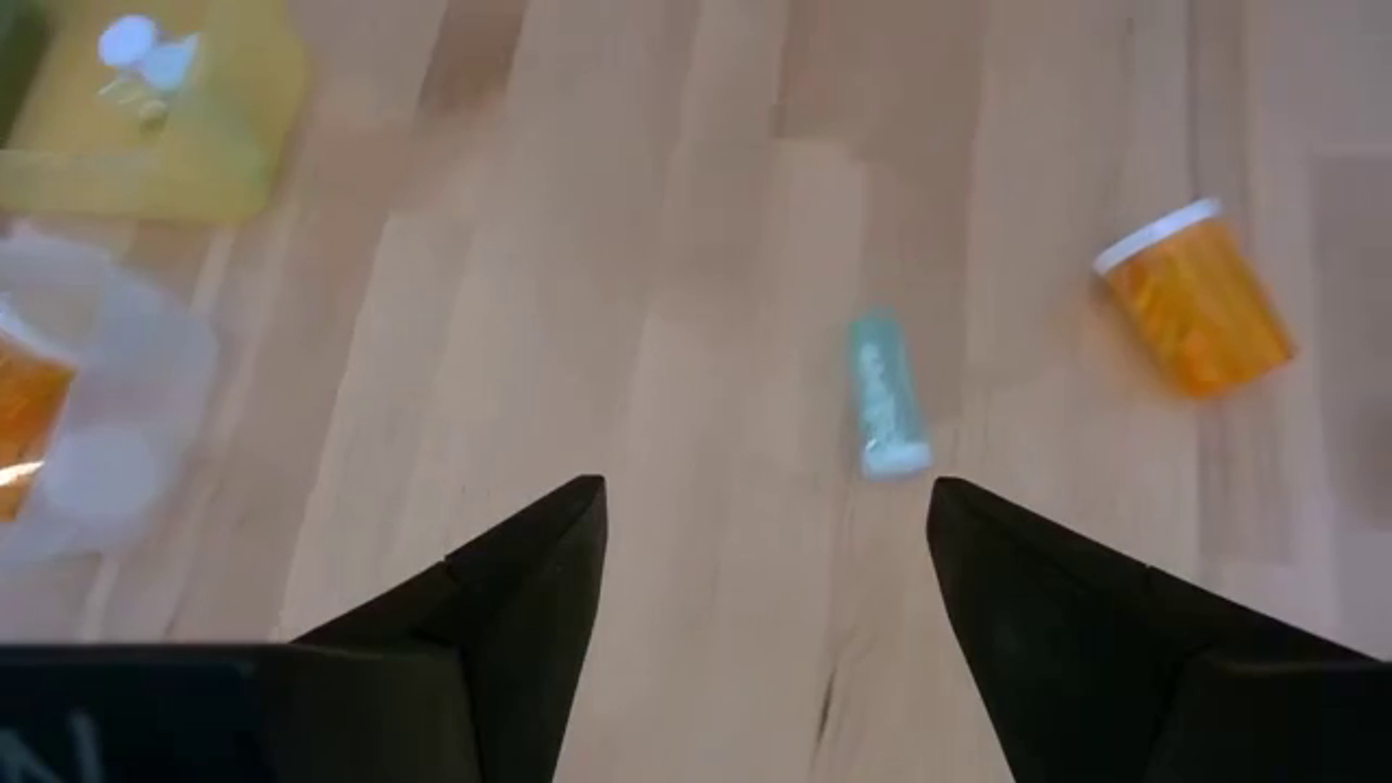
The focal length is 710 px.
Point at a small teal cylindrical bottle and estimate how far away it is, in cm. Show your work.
Position in the image: (881, 392)
Opposite edges: (881, 311), (897, 478)
Span in pixels = √((897 - 881)² + (478 - 311)²) = 168 px
Physical span ≈ 7.3 cm
Depth = focal length · physical span / span in pixels = 710 · 7.3 / 168 = 30.9 cm
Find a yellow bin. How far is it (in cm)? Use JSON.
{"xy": [220, 131], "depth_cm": 33.0}
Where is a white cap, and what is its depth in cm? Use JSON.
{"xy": [1160, 235], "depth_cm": 26.4}
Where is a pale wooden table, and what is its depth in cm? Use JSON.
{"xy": [547, 286], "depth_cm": 33.4}
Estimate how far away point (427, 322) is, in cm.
33.5
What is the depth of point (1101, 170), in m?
0.318
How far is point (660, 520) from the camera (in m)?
0.298
